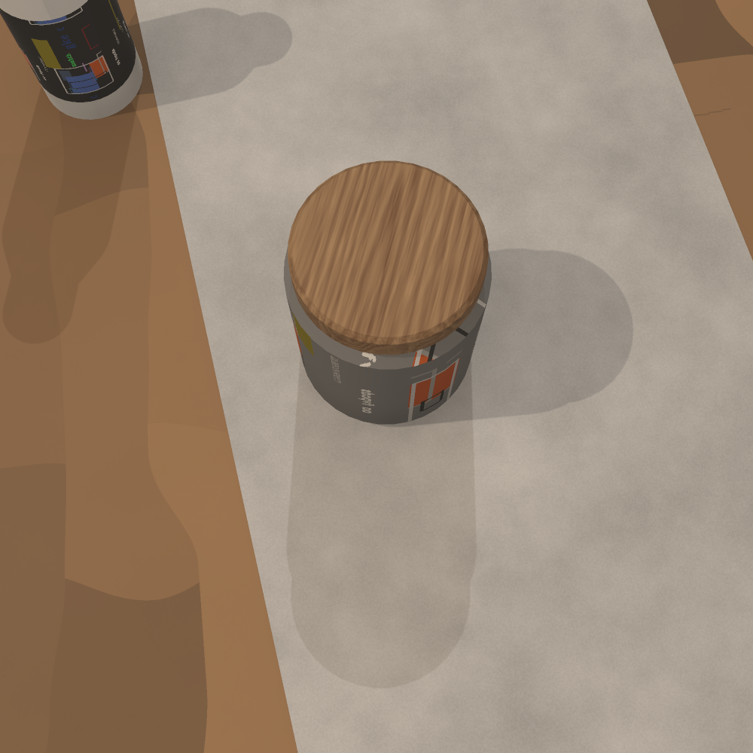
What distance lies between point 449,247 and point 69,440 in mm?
198

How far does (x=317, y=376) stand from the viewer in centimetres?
39.7

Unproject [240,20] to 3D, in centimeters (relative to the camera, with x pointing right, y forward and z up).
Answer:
(-6.9, 49.1, 18.1)

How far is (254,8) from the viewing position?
1.619 ft

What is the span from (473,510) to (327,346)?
0.374 feet

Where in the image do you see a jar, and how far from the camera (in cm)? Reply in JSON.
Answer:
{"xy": [387, 289], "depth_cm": 33.4}

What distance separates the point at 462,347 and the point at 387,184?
0.066 metres

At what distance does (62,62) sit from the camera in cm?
43.1

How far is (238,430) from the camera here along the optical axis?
1.402 ft

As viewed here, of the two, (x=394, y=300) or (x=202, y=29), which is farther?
(x=202, y=29)

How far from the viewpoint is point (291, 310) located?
360mm

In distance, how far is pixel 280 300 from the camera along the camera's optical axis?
0.446 meters

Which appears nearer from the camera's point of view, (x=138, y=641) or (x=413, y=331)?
(x=413, y=331)

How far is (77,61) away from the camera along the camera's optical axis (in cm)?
43.2

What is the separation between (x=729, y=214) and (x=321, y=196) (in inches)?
8.61

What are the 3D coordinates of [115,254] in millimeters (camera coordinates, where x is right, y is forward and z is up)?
(-123, 454, 57)

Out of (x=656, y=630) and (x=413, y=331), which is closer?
(x=413, y=331)

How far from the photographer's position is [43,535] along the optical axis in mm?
414
